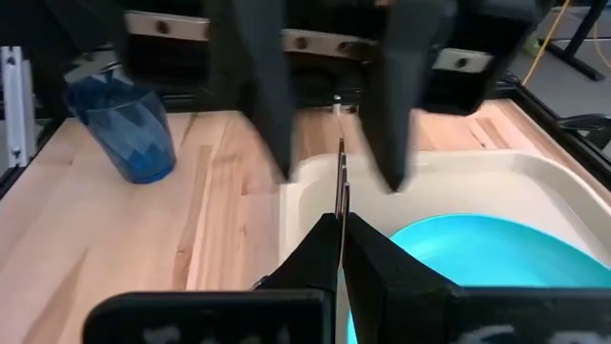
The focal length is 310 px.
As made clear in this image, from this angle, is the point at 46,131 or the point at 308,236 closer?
the point at 308,236

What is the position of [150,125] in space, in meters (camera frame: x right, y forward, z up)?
(-0.170, 0.325, 0.048)

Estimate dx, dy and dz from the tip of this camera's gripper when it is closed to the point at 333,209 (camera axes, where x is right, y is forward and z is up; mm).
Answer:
(14, 238, -24)

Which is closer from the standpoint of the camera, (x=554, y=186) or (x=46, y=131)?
(x=554, y=186)

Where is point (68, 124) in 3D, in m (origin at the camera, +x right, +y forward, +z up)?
(-0.358, 0.450, 0.069)

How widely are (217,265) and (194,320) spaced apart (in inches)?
11.14

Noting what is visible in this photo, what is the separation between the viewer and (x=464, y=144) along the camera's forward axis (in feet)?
1.42

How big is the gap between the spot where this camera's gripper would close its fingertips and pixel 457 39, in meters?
0.09

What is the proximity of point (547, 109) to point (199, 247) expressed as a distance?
1.741 feet

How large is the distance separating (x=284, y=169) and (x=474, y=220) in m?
0.26

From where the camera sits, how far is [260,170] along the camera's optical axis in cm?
39.0

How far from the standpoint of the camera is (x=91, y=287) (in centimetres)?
27.9

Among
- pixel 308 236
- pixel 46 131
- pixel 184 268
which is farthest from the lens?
pixel 46 131

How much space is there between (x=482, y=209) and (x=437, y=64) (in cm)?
27.1

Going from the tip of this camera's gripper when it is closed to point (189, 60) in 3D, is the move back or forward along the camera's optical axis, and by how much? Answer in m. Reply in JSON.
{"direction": "forward", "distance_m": 0.027}

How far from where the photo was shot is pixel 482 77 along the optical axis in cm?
12.9

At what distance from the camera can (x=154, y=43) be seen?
5.05 inches

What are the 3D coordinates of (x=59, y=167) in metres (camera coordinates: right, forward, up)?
(-0.318, 0.386, 0.005)

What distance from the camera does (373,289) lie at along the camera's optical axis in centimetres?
6.5

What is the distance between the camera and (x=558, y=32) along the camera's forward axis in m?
2.80

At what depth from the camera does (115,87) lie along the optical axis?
350 mm

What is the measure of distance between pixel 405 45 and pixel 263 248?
253mm

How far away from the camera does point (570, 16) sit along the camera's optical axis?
9.532 feet

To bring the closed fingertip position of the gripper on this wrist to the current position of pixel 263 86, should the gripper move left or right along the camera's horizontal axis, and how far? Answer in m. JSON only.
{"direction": "left", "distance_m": 0.026}

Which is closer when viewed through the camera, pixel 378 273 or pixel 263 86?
pixel 378 273

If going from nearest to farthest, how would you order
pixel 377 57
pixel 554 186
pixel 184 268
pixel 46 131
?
pixel 377 57 < pixel 184 268 < pixel 554 186 < pixel 46 131

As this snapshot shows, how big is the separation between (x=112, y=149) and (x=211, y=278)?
0.572 ft
